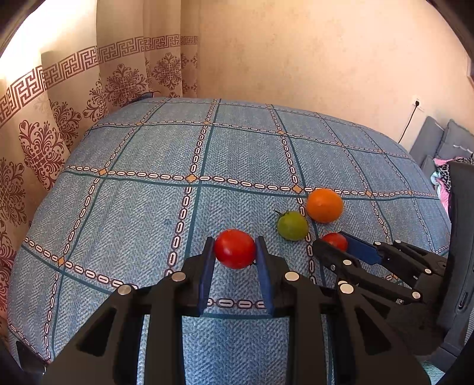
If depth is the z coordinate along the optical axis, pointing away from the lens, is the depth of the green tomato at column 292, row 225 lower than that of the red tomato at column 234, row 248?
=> no
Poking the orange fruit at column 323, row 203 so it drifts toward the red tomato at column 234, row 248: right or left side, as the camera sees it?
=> right
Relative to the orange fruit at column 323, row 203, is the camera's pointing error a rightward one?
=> no
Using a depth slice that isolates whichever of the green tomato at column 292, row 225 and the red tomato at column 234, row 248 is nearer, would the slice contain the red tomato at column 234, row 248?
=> yes
